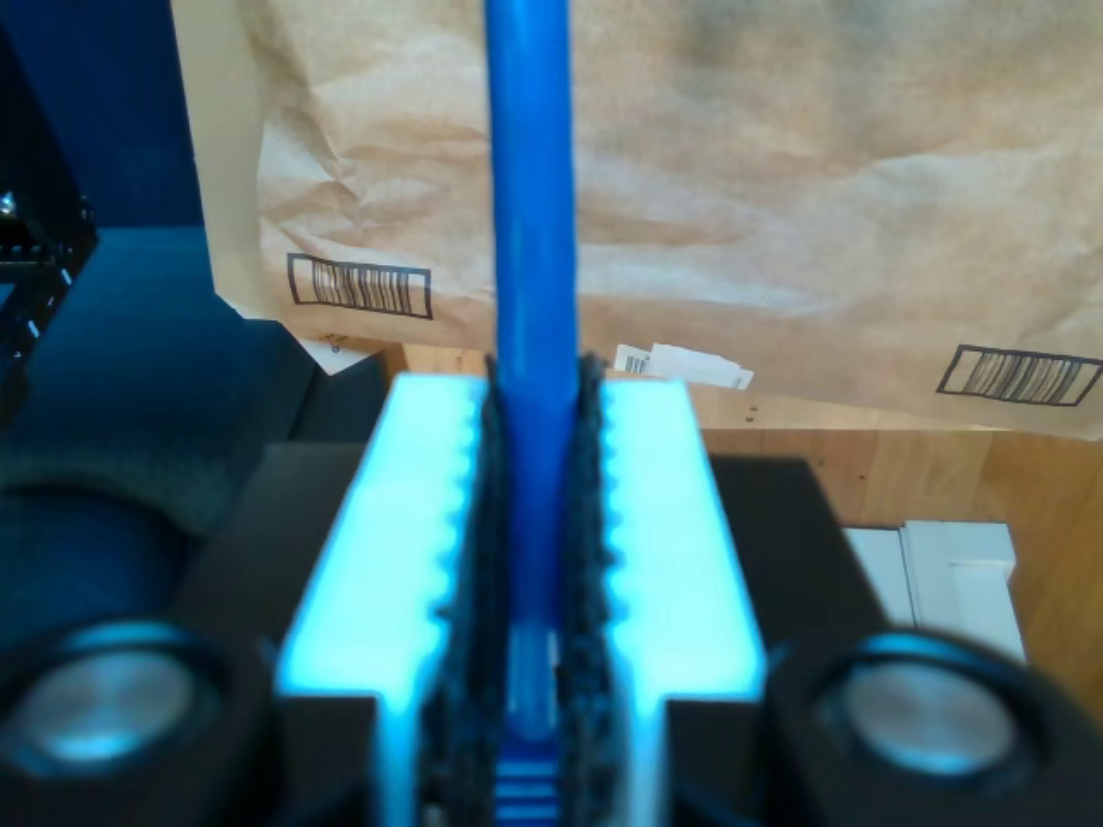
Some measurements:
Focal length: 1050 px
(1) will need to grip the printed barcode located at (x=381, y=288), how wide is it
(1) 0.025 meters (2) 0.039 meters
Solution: 1
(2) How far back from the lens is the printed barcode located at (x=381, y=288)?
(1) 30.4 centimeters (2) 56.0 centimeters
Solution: 2
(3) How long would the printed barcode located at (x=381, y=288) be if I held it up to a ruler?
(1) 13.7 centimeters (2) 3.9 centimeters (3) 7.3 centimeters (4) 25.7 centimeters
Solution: 3
